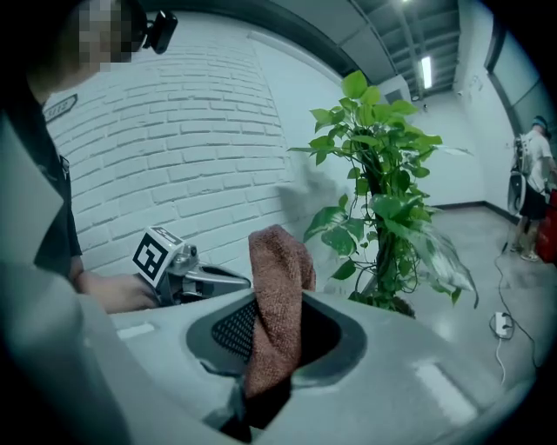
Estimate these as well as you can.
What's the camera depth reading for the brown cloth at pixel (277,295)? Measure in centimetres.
7.6 centimeters
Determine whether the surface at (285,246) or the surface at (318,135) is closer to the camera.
The surface at (285,246)
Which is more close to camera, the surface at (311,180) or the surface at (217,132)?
The surface at (217,132)
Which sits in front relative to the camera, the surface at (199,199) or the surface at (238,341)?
The surface at (238,341)
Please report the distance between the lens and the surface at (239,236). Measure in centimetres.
48.8 centimeters
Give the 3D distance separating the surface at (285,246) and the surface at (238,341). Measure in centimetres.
7.3 centimeters
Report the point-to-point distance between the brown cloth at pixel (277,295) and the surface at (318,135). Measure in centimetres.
100.2 centimeters
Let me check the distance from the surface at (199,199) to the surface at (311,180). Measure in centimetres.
57.2 centimeters
